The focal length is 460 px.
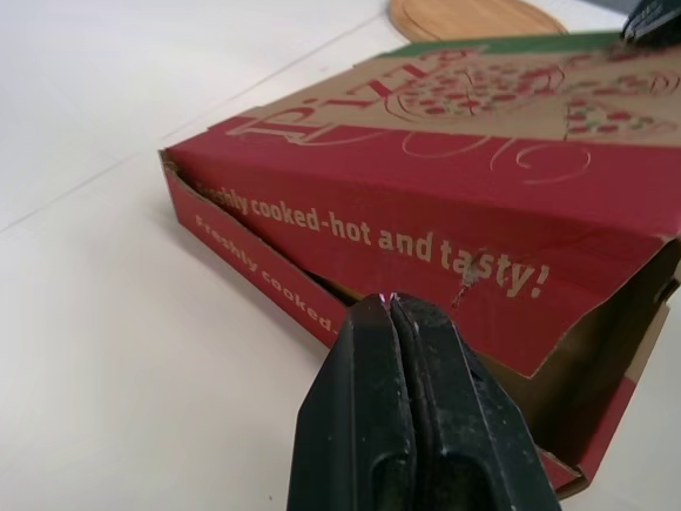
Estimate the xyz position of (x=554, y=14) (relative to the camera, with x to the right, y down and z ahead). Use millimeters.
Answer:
(260, -291, 560)

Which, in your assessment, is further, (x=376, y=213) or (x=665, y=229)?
(x=376, y=213)

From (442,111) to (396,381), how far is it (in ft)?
0.47

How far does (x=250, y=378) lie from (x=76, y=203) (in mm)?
141

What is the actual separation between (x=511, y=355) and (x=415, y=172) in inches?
2.30

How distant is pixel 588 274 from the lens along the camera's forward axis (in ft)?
0.33

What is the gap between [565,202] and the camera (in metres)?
0.10

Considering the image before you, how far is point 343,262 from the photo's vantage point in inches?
6.64

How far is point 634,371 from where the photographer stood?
17.2 centimetres

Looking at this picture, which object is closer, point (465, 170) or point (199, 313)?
point (465, 170)

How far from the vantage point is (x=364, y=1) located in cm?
49.6

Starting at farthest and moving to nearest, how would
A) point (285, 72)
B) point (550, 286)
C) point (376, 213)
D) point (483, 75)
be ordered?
point (285, 72)
point (483, 75)
point (376, 213)
point (550, 286)

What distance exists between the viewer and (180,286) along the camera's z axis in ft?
0.73

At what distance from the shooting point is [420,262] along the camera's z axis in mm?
137

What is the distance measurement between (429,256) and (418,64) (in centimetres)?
16.2

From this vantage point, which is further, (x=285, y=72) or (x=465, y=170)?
(x=285, y=72)

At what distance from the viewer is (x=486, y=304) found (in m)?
0.12

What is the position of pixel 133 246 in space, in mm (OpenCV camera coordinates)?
(-104, -5, 236)

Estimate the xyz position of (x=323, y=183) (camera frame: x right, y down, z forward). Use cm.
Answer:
(-0.5, -2.3, 15.2)

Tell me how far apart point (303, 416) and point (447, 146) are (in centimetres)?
10.8

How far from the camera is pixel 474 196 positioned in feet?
0.39

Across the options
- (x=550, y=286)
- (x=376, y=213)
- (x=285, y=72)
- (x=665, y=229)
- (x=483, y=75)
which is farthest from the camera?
(x=285, y=72)

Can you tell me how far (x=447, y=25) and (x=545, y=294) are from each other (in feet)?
1.39
